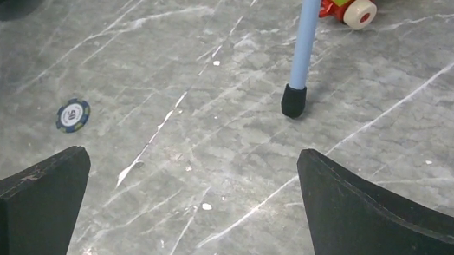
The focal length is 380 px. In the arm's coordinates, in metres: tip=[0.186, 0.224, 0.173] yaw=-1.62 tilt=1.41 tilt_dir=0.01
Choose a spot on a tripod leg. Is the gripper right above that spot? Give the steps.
Tripod leg: at (308, 16)
Going straight down, the gripper lands at: (267, 239)
Error right in the image ≈ 0.056 m
Error up in the image ≈ 0.143 m
Image right, in the arm's axes = (cos(yaw), sin(yaw)) = (cos(-1.62), sin(-1.62)) = (-0.049, -0.999)
Image up, in the arm's axes = (-sin(yaw), cos(yaw)) = (0.999, -0.049)
Move = error right × image right + error up × image up = 0.056 × (-0.049, -0.999) + 0.143 × (0.999, -0.049) = (0.140, -0.063) m
New position = tip + move = (0.186, 0.224) + (0.140, -0.063) = (0.326, 0.161) m
Length of the move = √(0.140² + (-0.063)²) = 0.154 m
Lined up (within 0.02 m)? 0.154 ≥ 0.02, so no
